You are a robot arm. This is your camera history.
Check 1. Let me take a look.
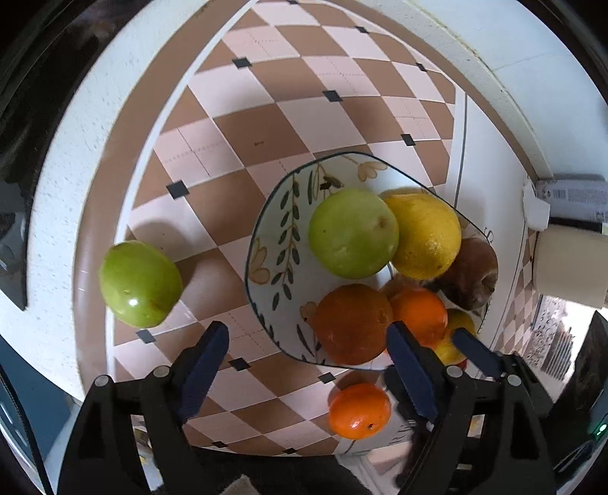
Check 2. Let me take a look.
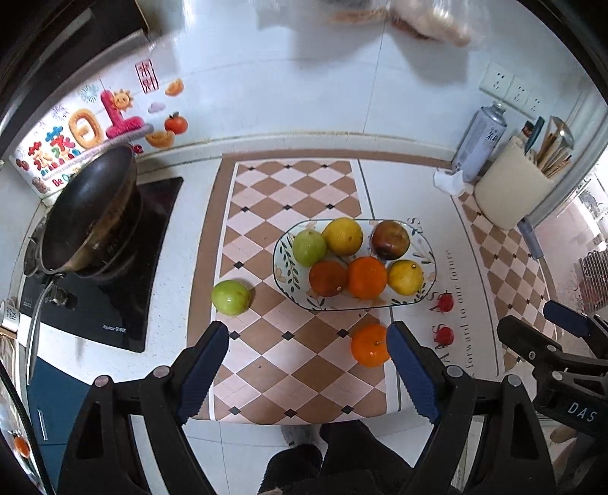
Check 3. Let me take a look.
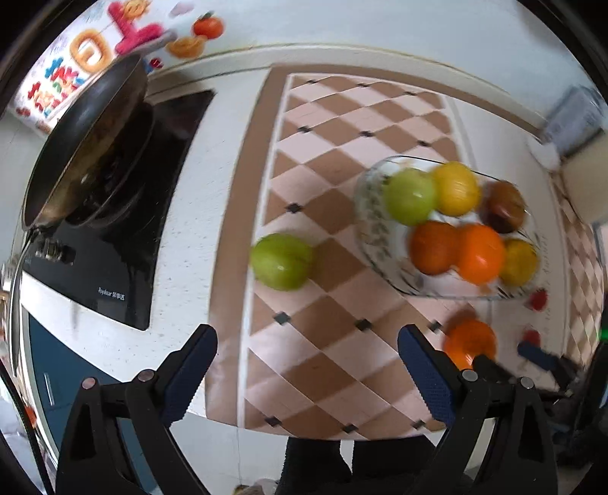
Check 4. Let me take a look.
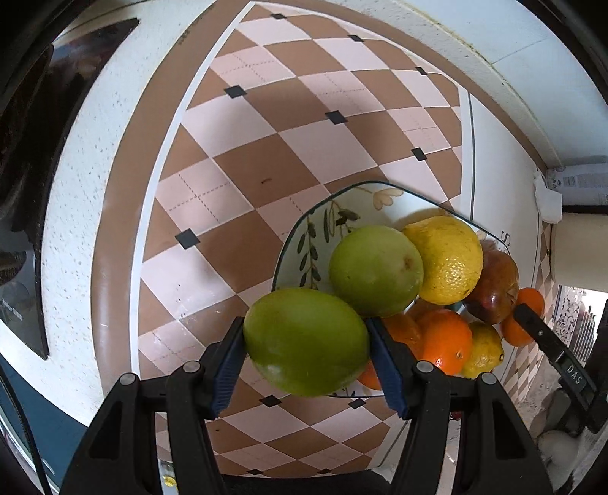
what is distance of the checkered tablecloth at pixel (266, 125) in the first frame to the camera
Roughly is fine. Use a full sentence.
The distance between the lens and the checkered tablecloth at pixel (266, 125) in the first frame is 154 mm.
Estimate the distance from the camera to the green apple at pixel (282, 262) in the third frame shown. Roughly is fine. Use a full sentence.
The distance between the lens and the green apple at pixel (282, 262) in the third frame shown is 195 mm.
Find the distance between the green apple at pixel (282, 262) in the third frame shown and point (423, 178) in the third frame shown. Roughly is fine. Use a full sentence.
In the real scene, the green apple at pixel (282, 262) in the third frame shown and point (423, 178) in the third frame shown are separated by 149 mm, point to point.
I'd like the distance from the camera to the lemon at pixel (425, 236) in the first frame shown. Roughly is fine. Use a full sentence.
The lemon at pixel (425, 236) in the first frame shown lies at roughly 133 mm from the camera.
